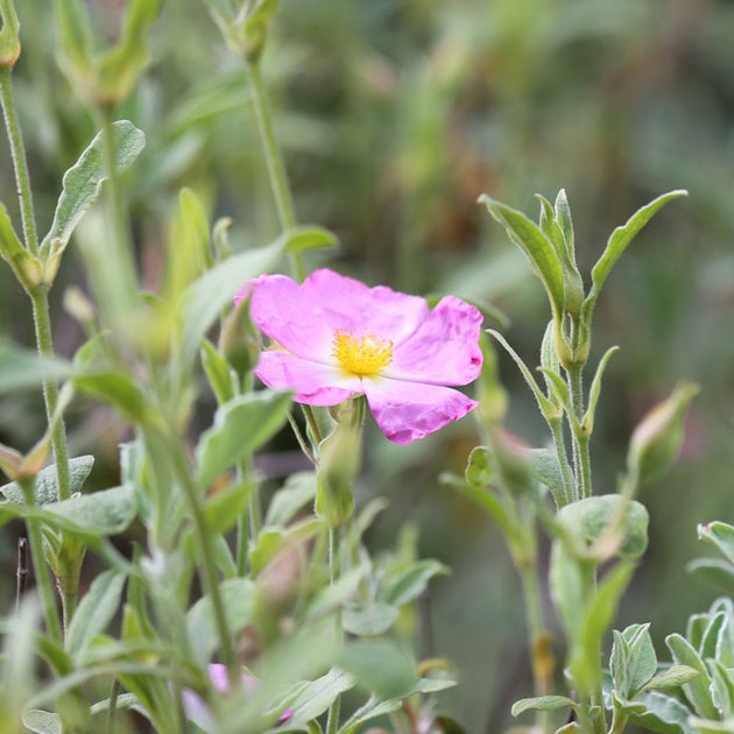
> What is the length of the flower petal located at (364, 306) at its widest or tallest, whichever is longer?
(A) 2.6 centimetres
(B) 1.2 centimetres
(A)
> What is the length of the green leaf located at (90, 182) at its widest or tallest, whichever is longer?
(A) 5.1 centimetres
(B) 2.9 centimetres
(B)
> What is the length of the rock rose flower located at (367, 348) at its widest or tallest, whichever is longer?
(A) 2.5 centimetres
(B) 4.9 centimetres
(B)
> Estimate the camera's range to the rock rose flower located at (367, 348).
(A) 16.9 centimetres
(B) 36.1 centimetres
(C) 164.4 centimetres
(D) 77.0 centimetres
(B)
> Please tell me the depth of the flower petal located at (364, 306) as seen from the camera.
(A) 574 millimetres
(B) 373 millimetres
(B)
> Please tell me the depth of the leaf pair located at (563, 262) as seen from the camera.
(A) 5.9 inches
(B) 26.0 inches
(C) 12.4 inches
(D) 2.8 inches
(C)
